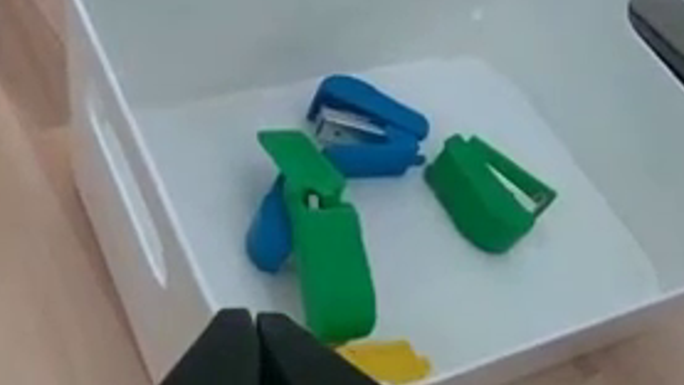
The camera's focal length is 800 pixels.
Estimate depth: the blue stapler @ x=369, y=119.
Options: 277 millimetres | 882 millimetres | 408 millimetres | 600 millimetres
277 millimetres
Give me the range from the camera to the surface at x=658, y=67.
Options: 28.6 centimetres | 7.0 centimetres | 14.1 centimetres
28.6 centimetres
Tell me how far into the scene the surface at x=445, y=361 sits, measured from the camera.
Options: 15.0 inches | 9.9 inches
9.9 inches
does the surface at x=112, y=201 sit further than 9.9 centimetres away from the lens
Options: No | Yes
Yes
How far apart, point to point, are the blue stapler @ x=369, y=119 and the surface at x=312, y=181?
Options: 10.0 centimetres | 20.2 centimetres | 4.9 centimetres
4.9 centimetres
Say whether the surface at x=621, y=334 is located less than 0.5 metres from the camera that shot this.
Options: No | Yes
Yes
